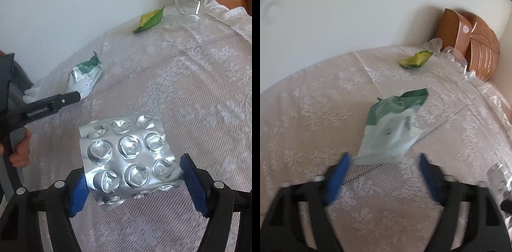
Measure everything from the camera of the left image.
### Would you say the silver blister pack at (127, 153) sits under 71 mm away from the camera?
no

### Compared with the point at (155, 15), is the point at (223, 62) farther from the camera?
no

### The point at (103, 100) is further than the point at (173, 174) by how much, in mm? Roughly is fine. Digits only.
137

### how far is the point at (223, 62) from the silver blister pack at (127, 153) in real life
Use mm. Roughly is fine. Digits only.
182

### The point at (31, 189) vs the point at (117, 108), which is nearer the lens?
point at (117, 108)

